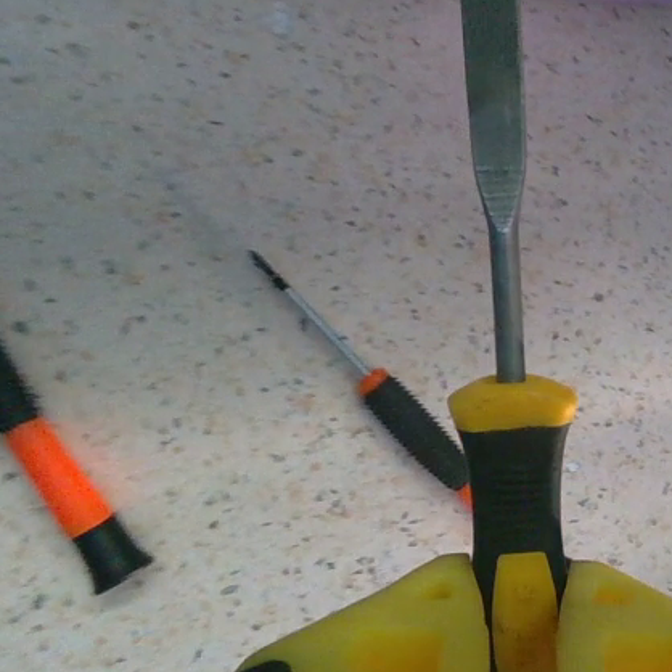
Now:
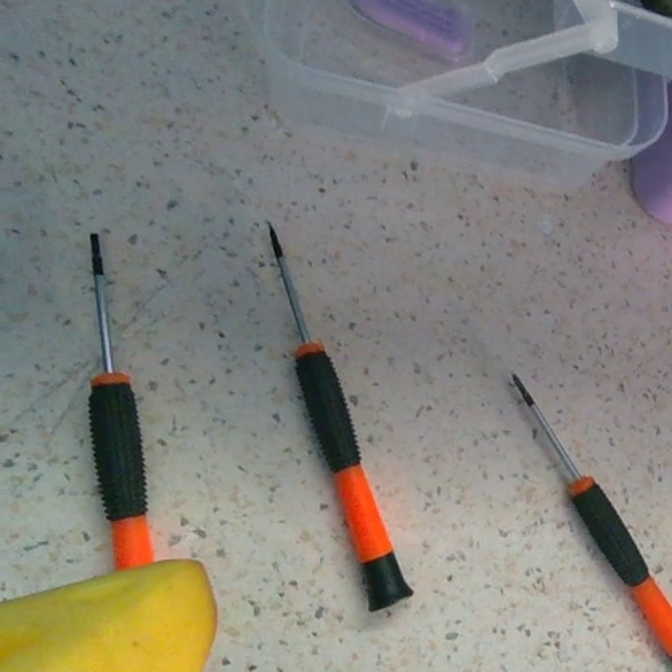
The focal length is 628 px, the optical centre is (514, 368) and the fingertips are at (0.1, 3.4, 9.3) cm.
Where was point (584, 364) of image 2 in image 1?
[363, 217]
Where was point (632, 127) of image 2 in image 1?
out of view
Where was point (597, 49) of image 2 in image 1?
out of view
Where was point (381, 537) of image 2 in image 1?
[92, 503]
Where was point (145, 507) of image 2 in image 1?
out of view
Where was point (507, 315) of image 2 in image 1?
[236, 167]
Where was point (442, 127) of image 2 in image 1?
out of view
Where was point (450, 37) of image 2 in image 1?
out of view
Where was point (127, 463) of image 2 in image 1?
out of view
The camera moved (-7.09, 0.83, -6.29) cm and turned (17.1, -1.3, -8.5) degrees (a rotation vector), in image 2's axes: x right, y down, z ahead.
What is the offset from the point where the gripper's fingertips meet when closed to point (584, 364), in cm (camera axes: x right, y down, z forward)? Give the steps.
Same point in image 1: (363, 217)
Lens distortion: small
Without the rotation = (363, 217) rotated by (-17.1, 1.3, 8.5) degrees = (392, 388)
Shift in x = 392 - 584 = -192 px
Pixels from centre = 392 - 514 = -122 px
Depth = (focal length · move right - pixels from centre · move ahead) / shift = (628 · (-7.09) - (-122) · (-6.29)) / (-192) = (-4452.52 - 767.38) / (-192) = -5219.9 / (-192) = 27.2 cm
Right of the camera = (x - centre x) · depth / focal length = (584 - 514) · 27.2 / 628 = 3.0 cm
Down from the camera = (y - centre y) · depth / focal length = (364 - 368) · 27.2 / 628 = -0.2 cm
From the fingertips = (right, down, depth) - fingertips = (3.0, -0.2, 27.2) - (0.1, 3.4, 9.3) = (2.9, -3.6, 17.9) cm
If I closed now, would that point be between the fingertips? no
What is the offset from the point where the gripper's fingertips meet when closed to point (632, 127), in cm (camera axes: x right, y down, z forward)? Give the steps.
Same point in image 1: out of view, so can't triangulate
Depth by eye ≈ 25.1 cm
Right of the camera = (x - centre x) · depth / focal length = (632 - 514) · 25.1 / 628 = 4.7 cm
Down from the camera = (y - centre y) · depth / focal length = (127 - 368) · 25.1 / 628 = -9.6 cm
From the fingertips = (right, down, depth) - fingertips = (4.7, -9.6, 25.1) - (0.1, 3.4, 9.3) = (4.6, -13.0, 15.8) cm
If I closed now, would that point be between the fingertips? no
